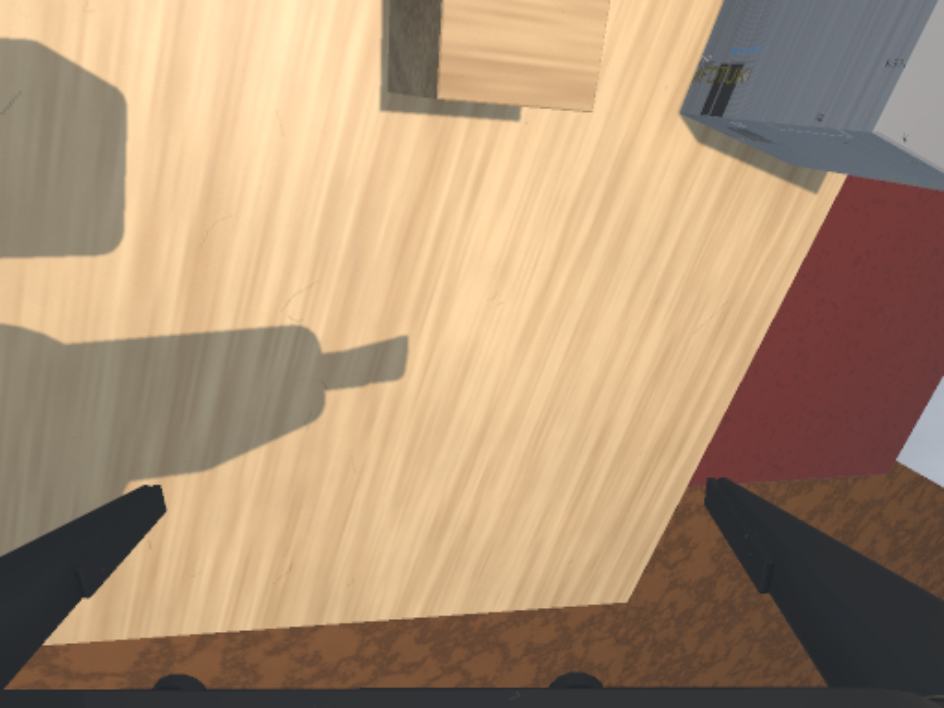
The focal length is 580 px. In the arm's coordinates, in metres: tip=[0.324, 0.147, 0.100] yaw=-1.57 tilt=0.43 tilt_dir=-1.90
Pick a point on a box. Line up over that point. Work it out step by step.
Box: at (830, 85)
Spot straight below the gripper: (306, 264)
Gap right in the image ≈ 0.169 m
Gap up in the image ≈ 0.056 m
Image right, in the arm's axes = (cos(yaw), sin(yaw)) = (cos(-1.57), sin(-1.57)) = (0.001, -1.000)
Image up, in the arm's axes = (-sin(yaw), cos(yaw)) = (1.000, 0.001)
Move = gap right * image right + gap up * image up = 0.169 * (0.001, -1.000) + 0.056 * (1.000, 0.001) = (0.056, -0.169) m
Target = tip + move = (0.324, 0.147) + (0.056, -0.169) = (0.380, -0.022) m
Length of the move = sqrt(0.056^2 + (-0.169)^2) = 0.178 m
Lined up to begin with (within 0.02 m)? 0.178 >= 0.02, so no
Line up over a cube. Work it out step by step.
Cube: at (498, 50)
Spot straight below the gripper: (306, 264)
Gap right in the image ≈ 0.055 m
Gap up in the image ≈ 0.068 m
Image right, in the arm's axes = (cos(yaw), sin(yaw)) = (cos(-1.57), sin(-1.57)) = (0.001, -1.000)
Image up, in the arm's axes = (-sin(yaw), cos(yaw)) = (1.000, 0.001)
Move = gap right * image right + gap up * image up = 0.055 * (0.001, -1.000) + 0.068 * (1.000, 0.001) = (0.068, -0.055) m
Target = tip + move = (0.324, 0.147) + (0.068, -0.055) = (0.392, 0.092) m
Length of the move = sqrt(0.068^2 + (-0.055)^2) = 0.087 m
Lined up to begin with (within 0.02 m)? 0.087 >= 0.02, so no
